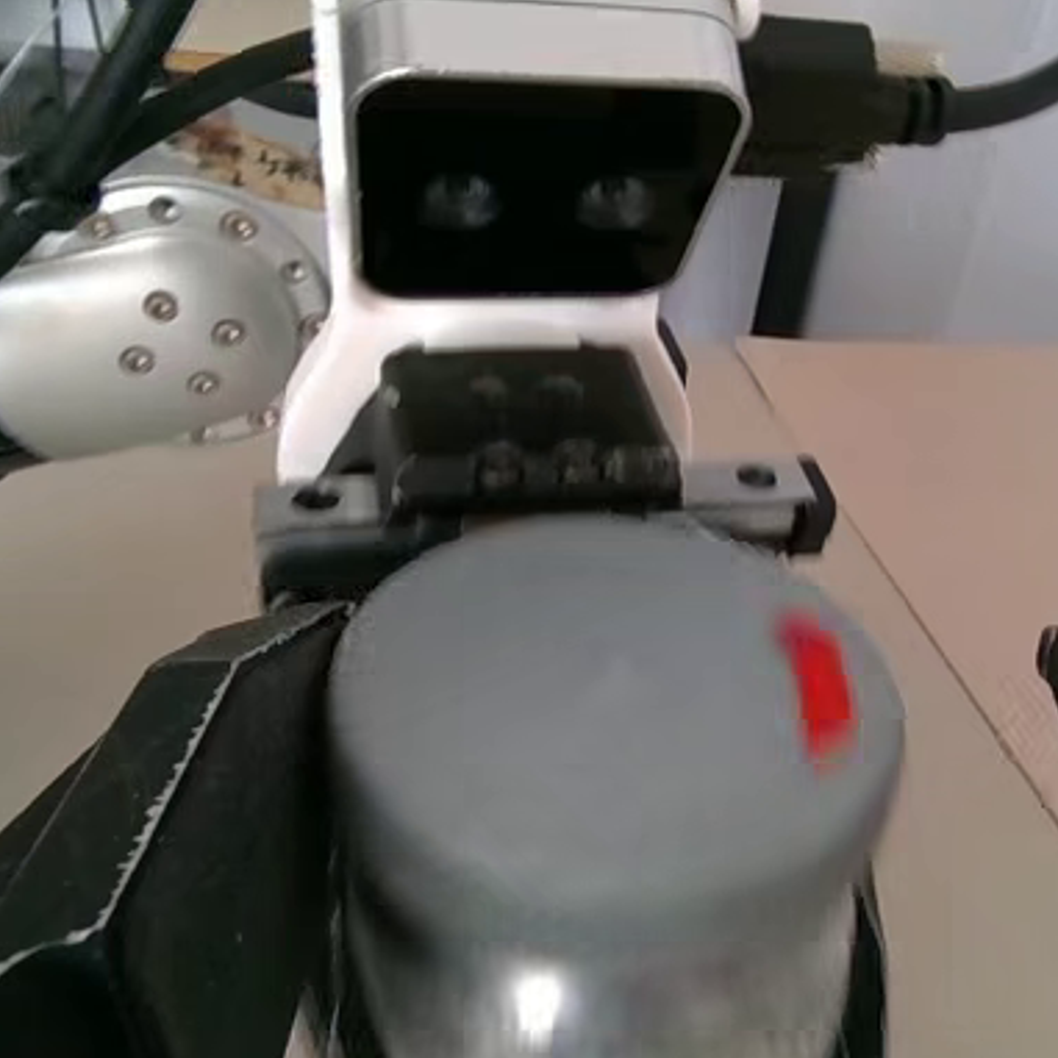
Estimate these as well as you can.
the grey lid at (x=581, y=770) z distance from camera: 0.082 m
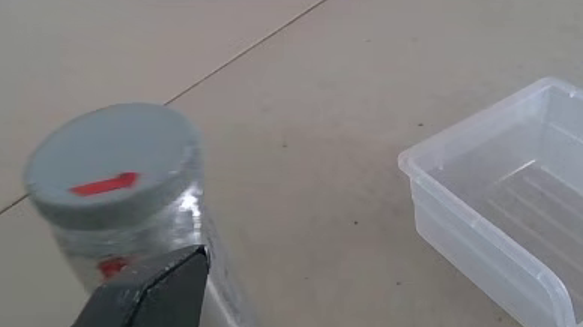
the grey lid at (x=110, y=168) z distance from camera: 0.161 m
